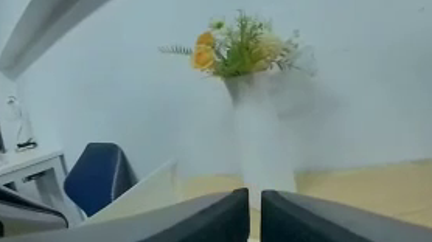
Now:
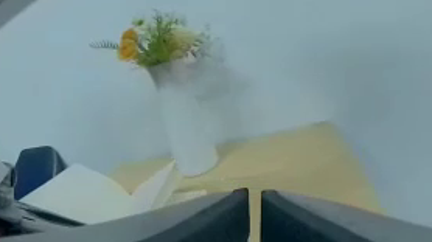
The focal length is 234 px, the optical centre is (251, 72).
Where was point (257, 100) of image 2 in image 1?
[349, 123]
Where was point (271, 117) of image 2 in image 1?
[363, 145]
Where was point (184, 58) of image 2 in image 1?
[268, 69]
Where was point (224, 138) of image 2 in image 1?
[306, 165]
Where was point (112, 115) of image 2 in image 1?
[183, 122]
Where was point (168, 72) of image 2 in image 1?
[249, 85]
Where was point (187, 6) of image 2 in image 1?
[271, 10]
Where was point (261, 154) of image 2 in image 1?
[351, 192]
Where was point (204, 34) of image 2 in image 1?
[291, 42]
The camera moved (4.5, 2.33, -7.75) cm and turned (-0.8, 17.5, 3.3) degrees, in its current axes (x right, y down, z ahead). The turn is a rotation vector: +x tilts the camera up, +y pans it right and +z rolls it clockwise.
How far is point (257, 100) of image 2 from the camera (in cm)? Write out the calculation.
Match in image 1: (349, 123)
Lens distortion: too large to triangulate
Depth by eye ≈ 57.6 cm
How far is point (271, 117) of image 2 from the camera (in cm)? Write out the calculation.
Match in image 1: (363, 145)
Lens distortion: too large to triangulate
Depth by eye ≈ 57.4 cm
